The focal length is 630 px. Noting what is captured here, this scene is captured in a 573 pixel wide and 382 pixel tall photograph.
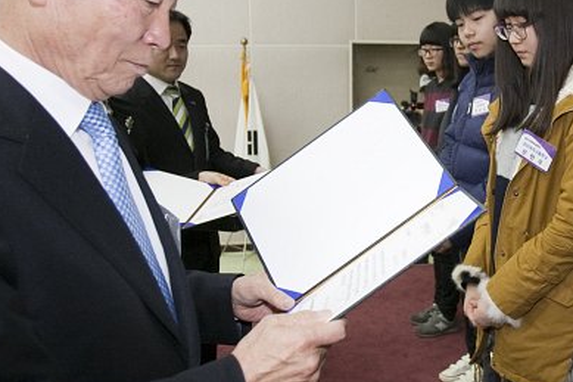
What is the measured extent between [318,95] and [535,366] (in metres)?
5.03

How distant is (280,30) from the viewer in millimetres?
6193

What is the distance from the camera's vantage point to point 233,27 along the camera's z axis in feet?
20.3

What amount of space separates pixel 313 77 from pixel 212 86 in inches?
38.2

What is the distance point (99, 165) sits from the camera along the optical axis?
2.91ft

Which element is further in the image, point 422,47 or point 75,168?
point 422,47

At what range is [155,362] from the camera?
84 centimetres

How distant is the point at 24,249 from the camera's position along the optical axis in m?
0.73

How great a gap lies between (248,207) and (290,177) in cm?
11

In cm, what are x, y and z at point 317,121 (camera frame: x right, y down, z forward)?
(33, -69, 635)

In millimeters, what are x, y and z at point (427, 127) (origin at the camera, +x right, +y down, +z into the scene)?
(834, -372, 3612)

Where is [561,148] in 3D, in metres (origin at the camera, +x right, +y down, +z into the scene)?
(0.67, -0.11, 1.46)

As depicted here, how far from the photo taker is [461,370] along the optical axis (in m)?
2.96

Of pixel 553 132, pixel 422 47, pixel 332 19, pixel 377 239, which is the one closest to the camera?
pixel 377 239

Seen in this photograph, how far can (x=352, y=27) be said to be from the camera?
20.5 feet

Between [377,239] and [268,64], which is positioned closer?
[377,239]

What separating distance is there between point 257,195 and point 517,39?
2.83 feet

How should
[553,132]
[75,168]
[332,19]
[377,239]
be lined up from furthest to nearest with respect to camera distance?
[332,19] > [553,132] > [377,239] > [75,168]

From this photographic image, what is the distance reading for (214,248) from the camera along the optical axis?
267cm

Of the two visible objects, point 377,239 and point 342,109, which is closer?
point 377,239

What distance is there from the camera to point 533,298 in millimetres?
1486

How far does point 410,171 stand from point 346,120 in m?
0.18

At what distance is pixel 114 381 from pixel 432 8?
238 inches
